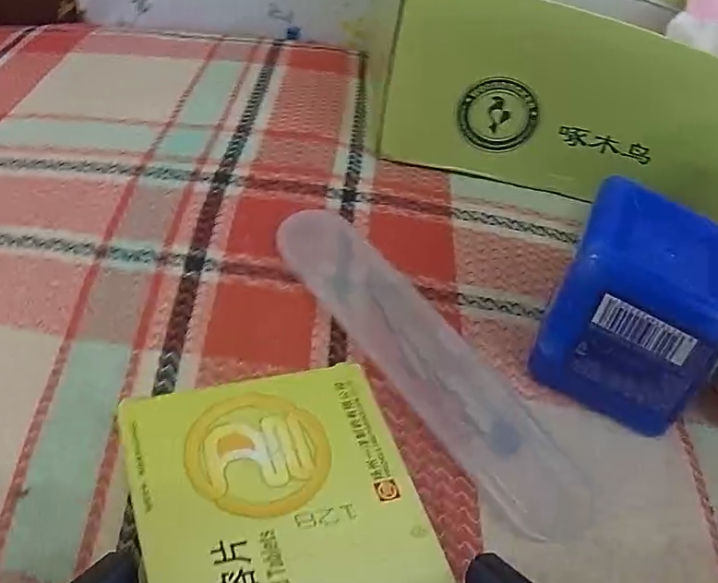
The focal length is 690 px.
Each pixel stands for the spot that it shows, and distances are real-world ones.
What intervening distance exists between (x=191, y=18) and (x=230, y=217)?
8.59 inches

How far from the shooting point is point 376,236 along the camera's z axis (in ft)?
0.84

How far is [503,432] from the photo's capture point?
7.89 inches

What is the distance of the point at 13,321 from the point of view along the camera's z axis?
0.20 m

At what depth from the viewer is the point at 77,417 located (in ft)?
0.58

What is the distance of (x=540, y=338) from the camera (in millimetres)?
212

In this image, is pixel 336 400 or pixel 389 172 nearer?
pixel 336 400

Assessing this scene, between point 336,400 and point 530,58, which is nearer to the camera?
point 336,400

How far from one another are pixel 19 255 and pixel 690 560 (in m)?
0.24

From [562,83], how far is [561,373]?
0.13 metres

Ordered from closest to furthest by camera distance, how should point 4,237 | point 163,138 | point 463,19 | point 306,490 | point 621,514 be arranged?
1. point 306,490
2. point 621,514
3. point 4,237
4. point 463,19
5. point 163,138

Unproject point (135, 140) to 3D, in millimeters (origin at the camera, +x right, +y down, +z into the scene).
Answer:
(-95, -67, 281)

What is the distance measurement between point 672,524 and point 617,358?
0.05m

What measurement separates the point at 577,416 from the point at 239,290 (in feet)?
0.39

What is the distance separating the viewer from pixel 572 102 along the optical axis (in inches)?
10.64

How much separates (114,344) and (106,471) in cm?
4.6

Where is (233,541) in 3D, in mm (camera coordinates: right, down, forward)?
(-26, 51, 133)

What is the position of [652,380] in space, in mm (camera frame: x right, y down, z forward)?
(90, 24, 195)

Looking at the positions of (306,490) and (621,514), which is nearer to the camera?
(306,490)

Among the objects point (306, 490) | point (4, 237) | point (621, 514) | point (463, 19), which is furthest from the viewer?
point (463, 19)

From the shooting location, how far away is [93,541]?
15.1 cm

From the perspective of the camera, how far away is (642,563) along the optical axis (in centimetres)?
17.4

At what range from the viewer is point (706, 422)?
0.22 metres
